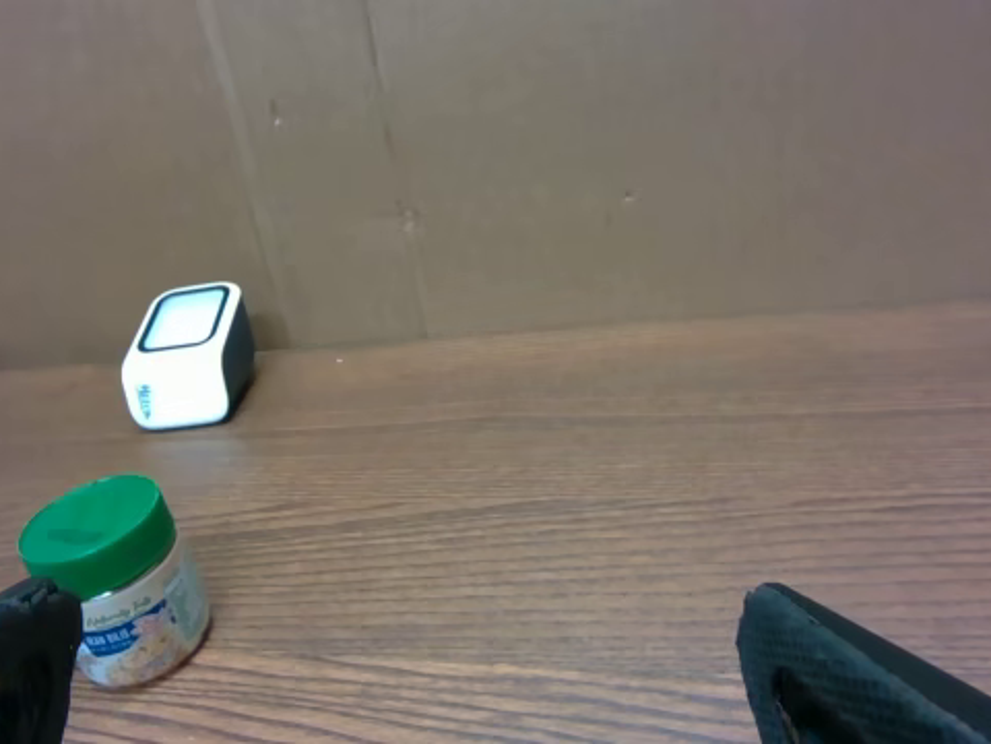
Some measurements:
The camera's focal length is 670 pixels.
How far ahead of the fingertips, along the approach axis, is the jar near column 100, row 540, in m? Something like 0.167 metres.
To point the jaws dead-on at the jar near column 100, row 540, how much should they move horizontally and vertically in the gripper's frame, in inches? The gripper should go 5.7 inches to the left and 4.8 inches down.
